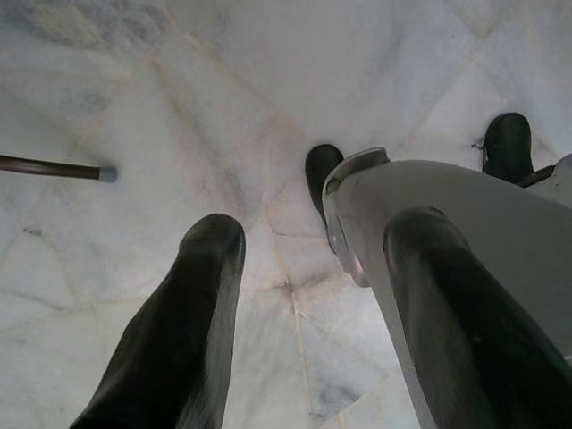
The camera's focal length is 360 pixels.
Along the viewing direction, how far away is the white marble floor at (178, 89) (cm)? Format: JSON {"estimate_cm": 55.6}
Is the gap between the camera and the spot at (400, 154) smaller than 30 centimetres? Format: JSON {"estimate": false}
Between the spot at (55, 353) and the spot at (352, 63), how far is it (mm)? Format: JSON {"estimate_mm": 732}
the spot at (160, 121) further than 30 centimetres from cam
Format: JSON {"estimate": true}
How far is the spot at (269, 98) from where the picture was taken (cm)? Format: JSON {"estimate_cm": 56.1}
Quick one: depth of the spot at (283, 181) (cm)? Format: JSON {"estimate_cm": 58.9}
